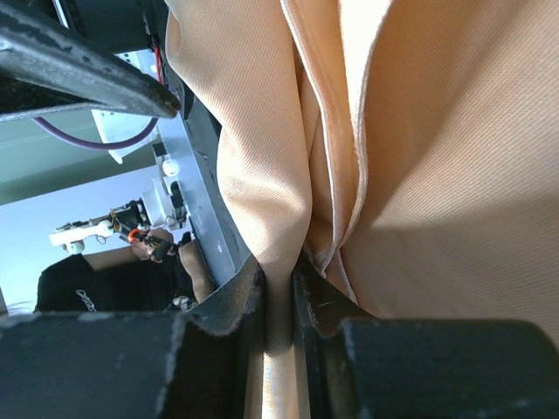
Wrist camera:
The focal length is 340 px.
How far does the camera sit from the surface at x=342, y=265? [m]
Roughly 0.138 meters
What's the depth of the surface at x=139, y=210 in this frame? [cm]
Roughly 98.0 centimeters
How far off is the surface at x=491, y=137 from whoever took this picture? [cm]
Roughly 7.0 centimeters
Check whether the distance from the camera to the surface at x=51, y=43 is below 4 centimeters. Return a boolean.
False
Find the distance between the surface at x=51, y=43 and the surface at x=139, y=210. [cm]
Roughly 96.4 centimeters
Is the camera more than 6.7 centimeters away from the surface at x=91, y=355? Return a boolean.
False
